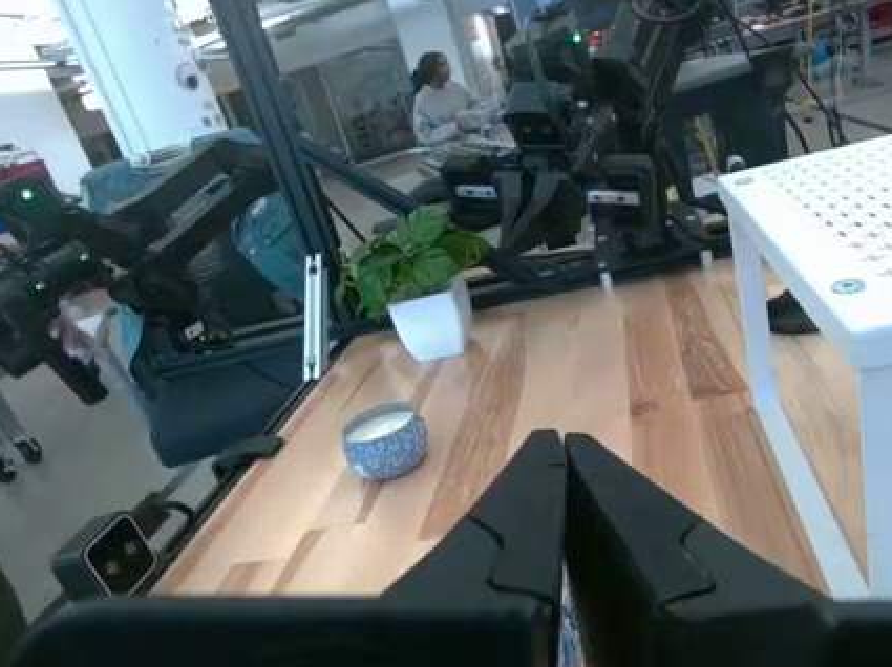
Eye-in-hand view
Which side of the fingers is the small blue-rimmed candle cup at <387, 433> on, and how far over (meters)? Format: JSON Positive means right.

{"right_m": -0.088}

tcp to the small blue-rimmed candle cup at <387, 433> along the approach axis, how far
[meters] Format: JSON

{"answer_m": 0.330}

